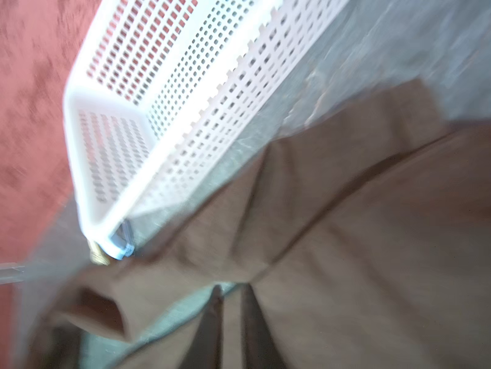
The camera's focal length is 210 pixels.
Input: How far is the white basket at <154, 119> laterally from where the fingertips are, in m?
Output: Looks like 0.117 meters to the left.
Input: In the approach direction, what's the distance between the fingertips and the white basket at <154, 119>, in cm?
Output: 28.0 centimeters forward.
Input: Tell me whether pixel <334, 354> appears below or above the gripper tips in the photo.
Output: In the photo, pixel <334, 354> is below the gripper tips.
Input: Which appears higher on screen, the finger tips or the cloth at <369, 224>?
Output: In the photo, the cloth at <369, 224> appears higher than the finger tips.
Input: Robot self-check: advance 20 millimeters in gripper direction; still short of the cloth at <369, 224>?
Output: Yes.
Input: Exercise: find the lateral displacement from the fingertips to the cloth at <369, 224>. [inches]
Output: Roughly 4.2 inches to the right for the cloth at <369, 224>.
